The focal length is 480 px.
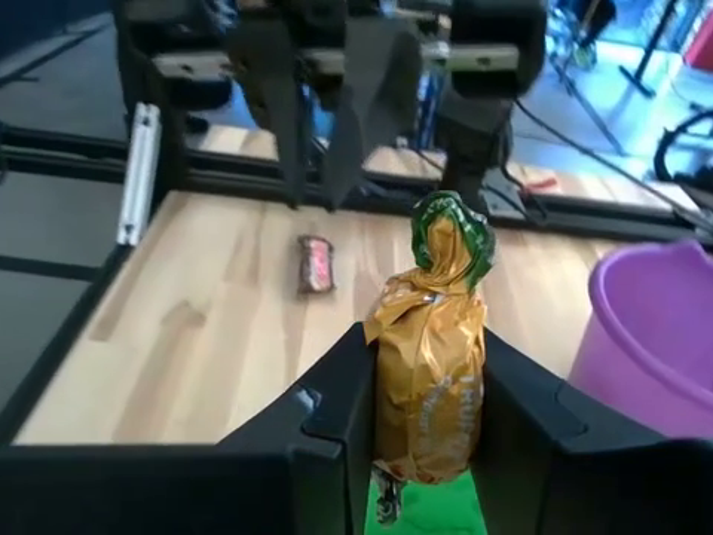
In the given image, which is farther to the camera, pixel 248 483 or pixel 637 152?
pixel 637 152

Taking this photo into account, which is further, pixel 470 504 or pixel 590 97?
pixel 590 97

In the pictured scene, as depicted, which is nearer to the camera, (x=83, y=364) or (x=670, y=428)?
(x=670, y=428)

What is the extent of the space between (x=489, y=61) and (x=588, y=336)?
9.33 inches

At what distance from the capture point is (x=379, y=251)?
0.553m

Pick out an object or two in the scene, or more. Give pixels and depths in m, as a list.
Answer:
- gold-wrapped candy (428,345): 0.081 m

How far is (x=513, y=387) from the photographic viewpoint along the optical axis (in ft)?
0.238

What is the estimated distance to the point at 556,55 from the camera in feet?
12.830

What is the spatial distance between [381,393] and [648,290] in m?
0.385

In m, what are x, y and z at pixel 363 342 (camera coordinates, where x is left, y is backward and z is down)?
(-0.001, -0.093, 0.014)

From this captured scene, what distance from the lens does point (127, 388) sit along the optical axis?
386 millimetres

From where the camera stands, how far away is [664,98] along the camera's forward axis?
11.603ft

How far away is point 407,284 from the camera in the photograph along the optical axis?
9.2 cm

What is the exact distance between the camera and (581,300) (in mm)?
525

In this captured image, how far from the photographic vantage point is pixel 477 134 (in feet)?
1.766

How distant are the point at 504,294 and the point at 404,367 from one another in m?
0.465

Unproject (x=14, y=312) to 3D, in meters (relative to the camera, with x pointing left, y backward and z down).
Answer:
(1.027, -1.494, 0.136)

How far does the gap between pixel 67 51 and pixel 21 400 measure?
11.231ft
